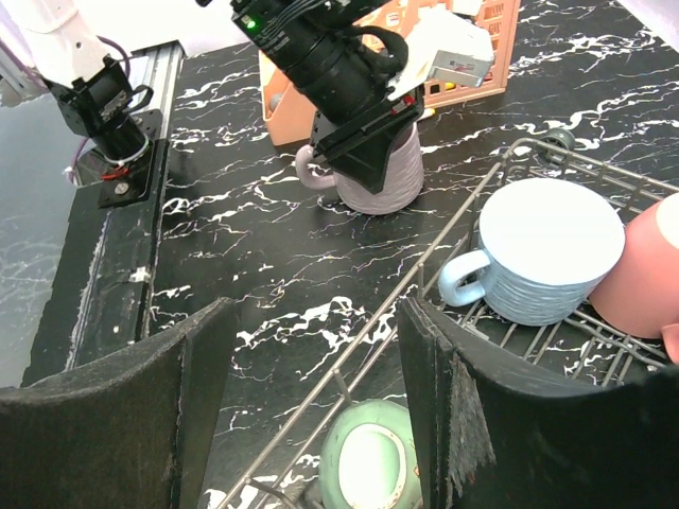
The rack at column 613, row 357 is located thirty-one centimetres from the end effector's fingertips.
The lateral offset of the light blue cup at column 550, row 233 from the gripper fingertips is seventeen centimetres right.
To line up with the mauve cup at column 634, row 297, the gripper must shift right.
